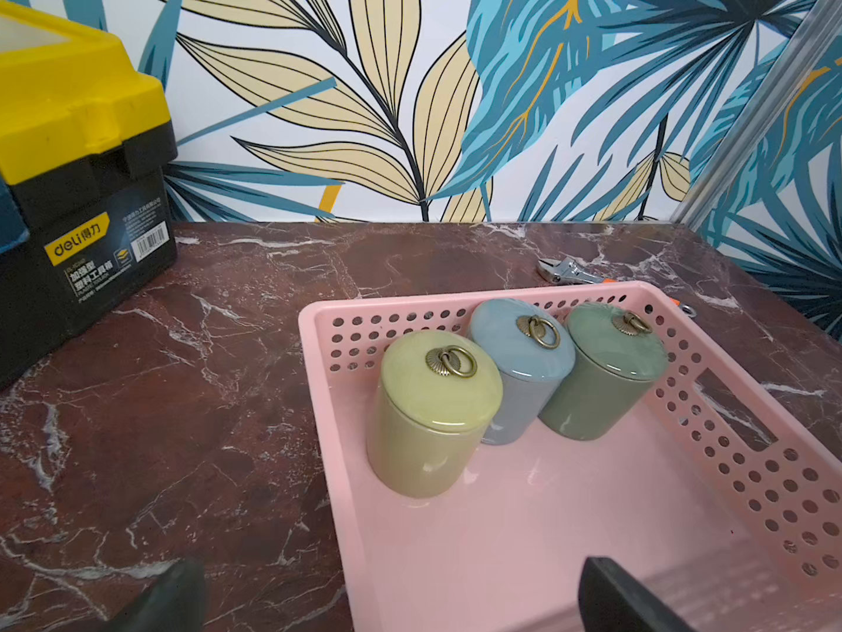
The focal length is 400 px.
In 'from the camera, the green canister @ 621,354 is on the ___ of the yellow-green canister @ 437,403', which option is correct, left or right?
right

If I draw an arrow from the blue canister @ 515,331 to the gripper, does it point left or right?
left

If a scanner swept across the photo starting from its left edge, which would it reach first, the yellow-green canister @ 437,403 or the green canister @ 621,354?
the yellow-green canister

